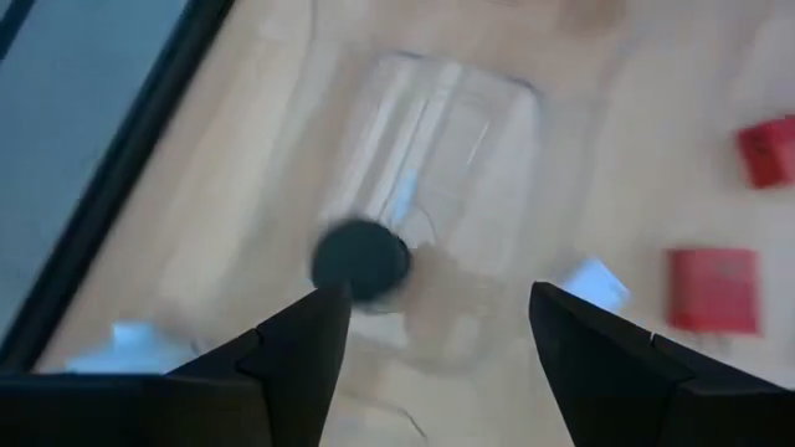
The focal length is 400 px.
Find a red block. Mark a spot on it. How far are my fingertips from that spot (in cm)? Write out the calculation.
Where the fingertips would meet: pixel (438, 298), depth ≈ 11.0 cm
Red block: pixel (713, 299), depth ≈ 25.6 cm
Forward = object depth - fingertip depth = 25.6 - 11.0 = 14.6 cm
Right of the fingertips ≈ 19.1 cm
Down from the fingertips ≈ 2.7 cm
Distance = √(forward² + right² + down²) = √(14.6² + 19.1² + 2.7²) = 24.2 cm
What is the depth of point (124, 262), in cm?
30.7
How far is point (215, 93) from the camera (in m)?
0.314
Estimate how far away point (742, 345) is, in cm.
27.7
